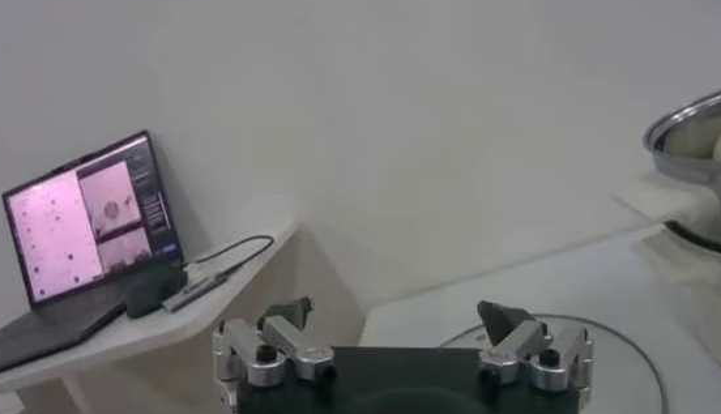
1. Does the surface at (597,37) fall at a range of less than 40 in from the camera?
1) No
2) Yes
2
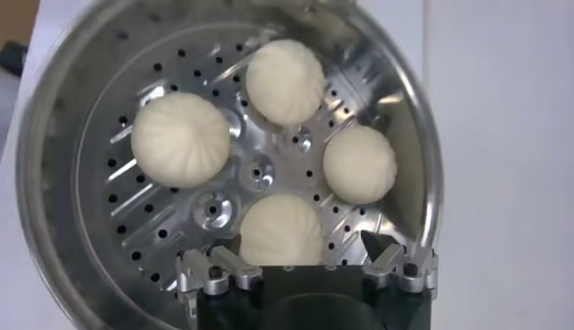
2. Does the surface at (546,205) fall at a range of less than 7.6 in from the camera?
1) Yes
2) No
2
